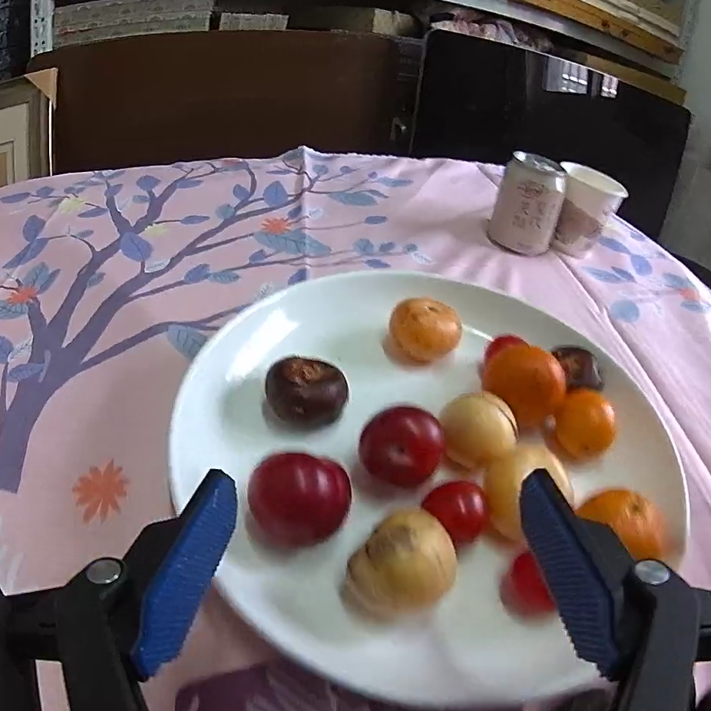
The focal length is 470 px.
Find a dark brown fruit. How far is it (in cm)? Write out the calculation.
Pixel: (305, 387)
Endpoints: (264, 388), (347, 399)
Size in the image = sqrt((347 - 264)**2 + (399 - 388)**2) = 84 px
Real size ~ 4.1 cm
Depth = focal length * real size / size in the image = 470 * 4.1 / 84 = 22.9 cm
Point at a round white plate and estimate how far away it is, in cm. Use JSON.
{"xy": [223, 381], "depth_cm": 22.2}
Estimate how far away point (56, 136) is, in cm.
81.3
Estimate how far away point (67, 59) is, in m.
0.736
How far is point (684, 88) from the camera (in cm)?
121.0
